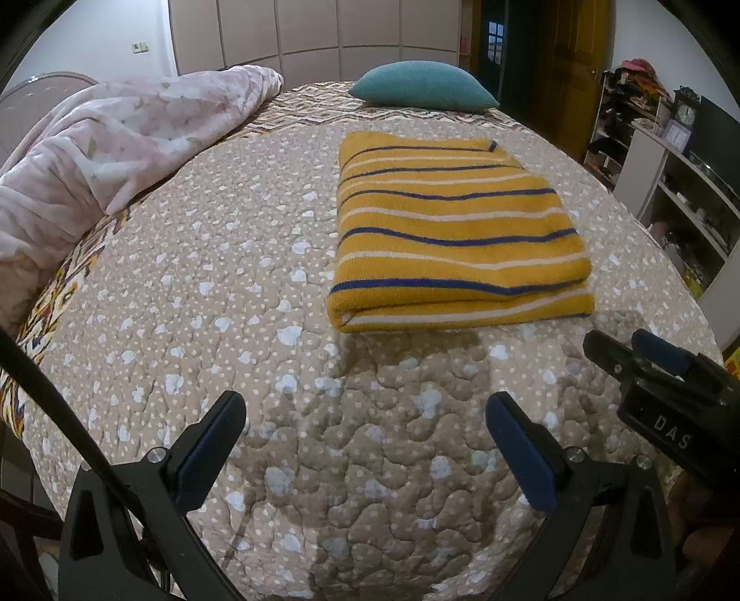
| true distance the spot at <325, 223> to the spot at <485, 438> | 9.5 in |
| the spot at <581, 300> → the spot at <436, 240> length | 5.3 in |
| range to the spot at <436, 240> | 7.8 in |
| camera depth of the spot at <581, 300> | 7.3 in |
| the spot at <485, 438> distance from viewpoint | 5.7 in |
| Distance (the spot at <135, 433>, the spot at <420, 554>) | 7.7 in |
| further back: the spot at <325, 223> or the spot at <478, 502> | the spot at <325, 223> |
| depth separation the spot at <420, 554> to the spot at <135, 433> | 1.1 in |
